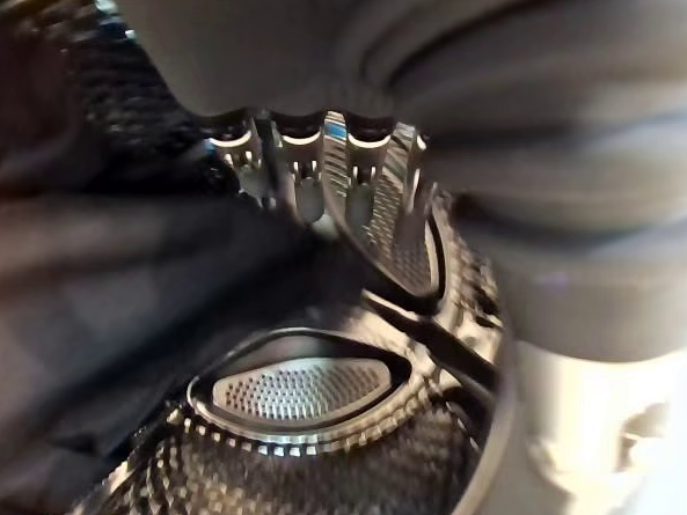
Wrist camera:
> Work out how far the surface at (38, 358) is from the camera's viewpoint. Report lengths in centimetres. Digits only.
16.7
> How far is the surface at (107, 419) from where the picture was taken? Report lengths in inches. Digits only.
7.1
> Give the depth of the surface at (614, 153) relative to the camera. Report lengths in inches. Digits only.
2.2
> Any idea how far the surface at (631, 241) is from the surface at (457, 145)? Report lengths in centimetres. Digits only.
3.6
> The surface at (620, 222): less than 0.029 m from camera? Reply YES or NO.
NO
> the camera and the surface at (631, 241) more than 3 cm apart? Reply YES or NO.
YES
